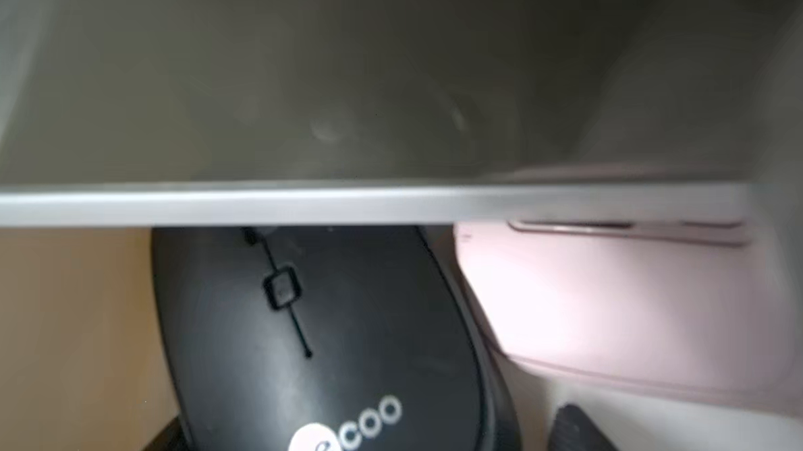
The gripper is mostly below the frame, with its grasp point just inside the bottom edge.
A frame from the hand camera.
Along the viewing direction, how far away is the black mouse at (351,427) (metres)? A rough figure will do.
0.09m
